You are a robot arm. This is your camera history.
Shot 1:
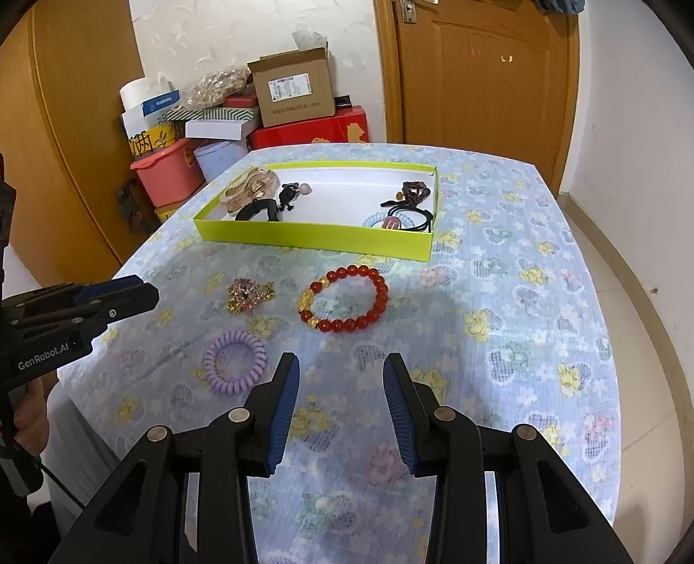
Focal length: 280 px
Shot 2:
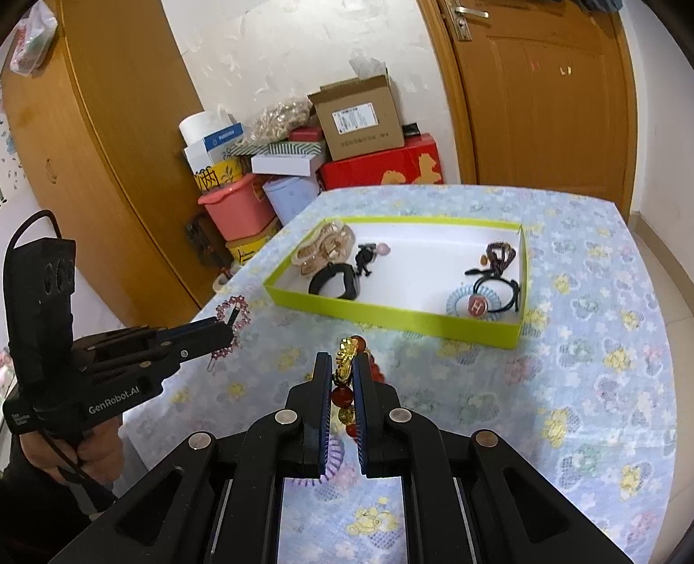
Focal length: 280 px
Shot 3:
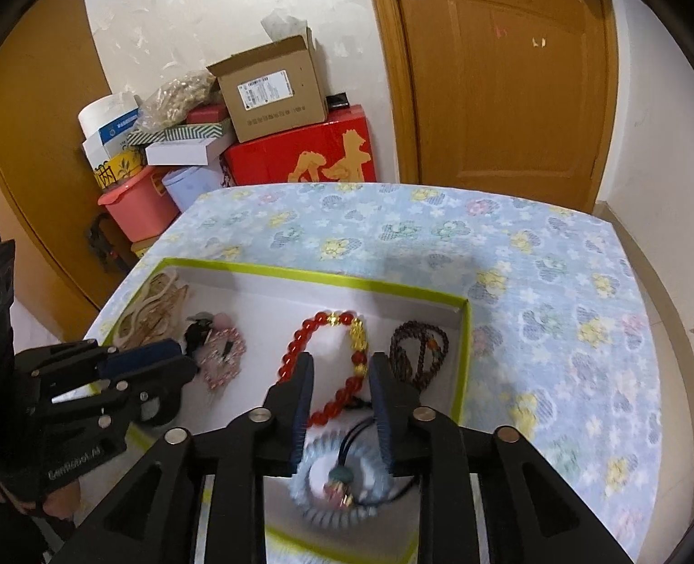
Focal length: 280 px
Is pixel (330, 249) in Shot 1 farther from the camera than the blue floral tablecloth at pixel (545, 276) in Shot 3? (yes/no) yes
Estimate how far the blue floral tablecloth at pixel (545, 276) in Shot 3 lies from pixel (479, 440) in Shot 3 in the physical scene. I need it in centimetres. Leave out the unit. 18
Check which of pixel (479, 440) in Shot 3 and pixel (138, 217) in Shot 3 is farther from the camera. pixel (138, 217) in Shot 3
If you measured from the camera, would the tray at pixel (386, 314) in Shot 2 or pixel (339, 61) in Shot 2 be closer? tray at pixel (386, 314) in Shot 2
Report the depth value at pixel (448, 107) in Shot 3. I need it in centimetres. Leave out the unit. 68
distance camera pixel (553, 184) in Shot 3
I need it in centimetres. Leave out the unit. 83
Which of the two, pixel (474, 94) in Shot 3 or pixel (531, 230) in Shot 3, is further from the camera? pixel (474, 94) in Shot 3
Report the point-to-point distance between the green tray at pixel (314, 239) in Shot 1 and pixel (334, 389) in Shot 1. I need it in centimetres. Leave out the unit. 15
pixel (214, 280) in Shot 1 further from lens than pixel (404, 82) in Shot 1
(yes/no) no
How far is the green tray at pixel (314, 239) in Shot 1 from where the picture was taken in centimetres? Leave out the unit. 27
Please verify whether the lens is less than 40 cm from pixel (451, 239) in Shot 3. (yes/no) yes
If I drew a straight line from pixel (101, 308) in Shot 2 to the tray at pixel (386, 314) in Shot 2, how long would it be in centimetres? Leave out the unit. 161
